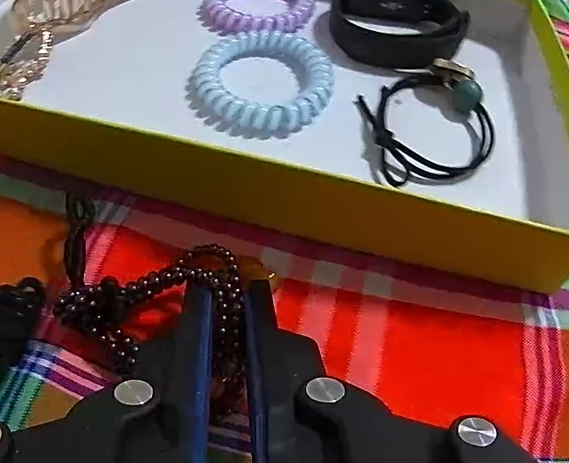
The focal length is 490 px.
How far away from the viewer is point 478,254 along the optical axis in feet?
0.437

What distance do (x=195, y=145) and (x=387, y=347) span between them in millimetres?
76

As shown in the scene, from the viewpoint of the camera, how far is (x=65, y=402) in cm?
11.3

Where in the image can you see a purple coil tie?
(258, 3)

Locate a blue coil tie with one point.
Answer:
(262, 85)

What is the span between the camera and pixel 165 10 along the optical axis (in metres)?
0.211

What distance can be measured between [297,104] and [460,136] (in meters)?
0.065

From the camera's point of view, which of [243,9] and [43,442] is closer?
[43,442]

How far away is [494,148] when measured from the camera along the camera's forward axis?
177 millimetres

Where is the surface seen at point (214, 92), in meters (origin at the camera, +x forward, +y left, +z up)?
(0.169, 0.025, 0.049)

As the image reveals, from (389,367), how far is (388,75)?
0.121m

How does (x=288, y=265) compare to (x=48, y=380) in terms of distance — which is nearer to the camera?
(x=48, y=380)

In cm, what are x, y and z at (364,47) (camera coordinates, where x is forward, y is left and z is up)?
(19.0, -3.4, 7.5)

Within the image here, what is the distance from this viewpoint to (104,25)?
7.91 inches

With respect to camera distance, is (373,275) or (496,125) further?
(496,125)

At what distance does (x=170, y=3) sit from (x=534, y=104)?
6.95 inches

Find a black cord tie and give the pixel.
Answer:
(433, 133)

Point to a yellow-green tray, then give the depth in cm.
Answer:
(226, 173), 12.9 cm

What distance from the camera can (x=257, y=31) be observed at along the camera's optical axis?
0.198 meters

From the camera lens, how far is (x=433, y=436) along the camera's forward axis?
0.251 ft

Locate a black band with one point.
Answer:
(393, 21)

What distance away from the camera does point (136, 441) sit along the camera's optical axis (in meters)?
0.072

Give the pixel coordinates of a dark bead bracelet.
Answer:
(139,300)
